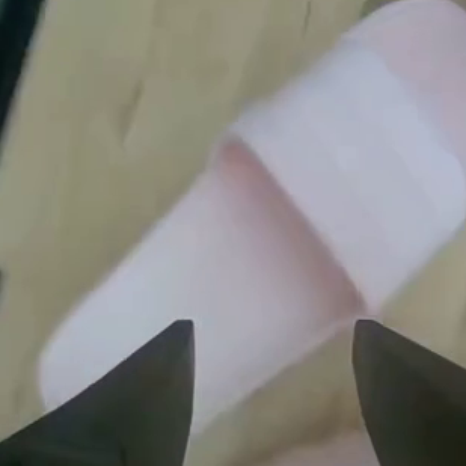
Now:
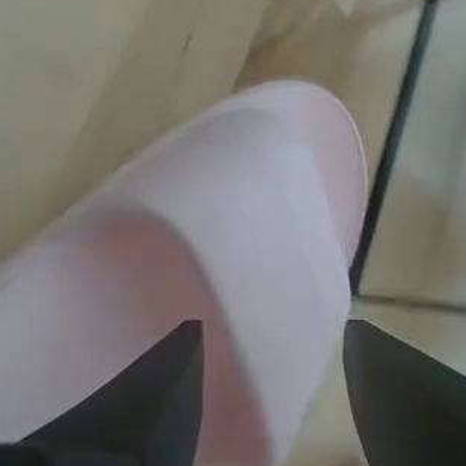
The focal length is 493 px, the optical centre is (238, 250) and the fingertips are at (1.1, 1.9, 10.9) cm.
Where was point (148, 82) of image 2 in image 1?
[282, 48]
